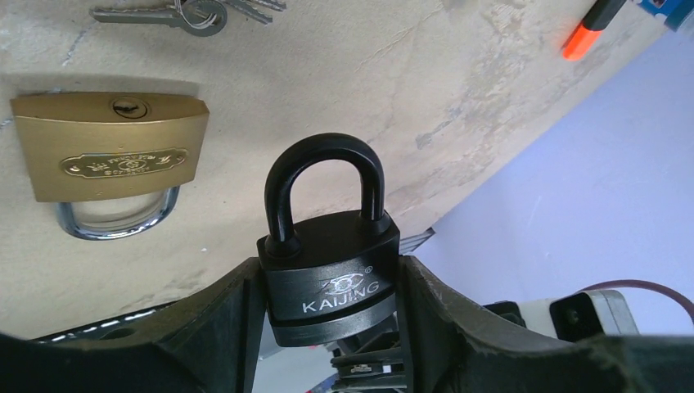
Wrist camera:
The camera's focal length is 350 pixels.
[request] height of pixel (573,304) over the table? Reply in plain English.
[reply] Its height is 0.179 m.
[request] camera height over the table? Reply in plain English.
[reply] The camera is at 0.134 m.
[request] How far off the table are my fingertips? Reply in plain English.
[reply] The tips are 0.098 m up.
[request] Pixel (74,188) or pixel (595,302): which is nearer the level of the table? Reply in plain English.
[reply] It's pixel (74,188).
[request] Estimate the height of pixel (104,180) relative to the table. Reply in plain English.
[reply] Its height is 0.017 m.
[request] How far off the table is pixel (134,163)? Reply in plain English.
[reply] It's 0.018 m up.
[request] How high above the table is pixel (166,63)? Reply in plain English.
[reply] It's 0.000 m up.
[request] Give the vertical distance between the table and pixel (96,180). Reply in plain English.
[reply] It's 0.017 m up.
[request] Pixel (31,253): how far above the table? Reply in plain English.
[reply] Its height is 0.000 m.
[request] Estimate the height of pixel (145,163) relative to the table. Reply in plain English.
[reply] Its height is 0.017 m.
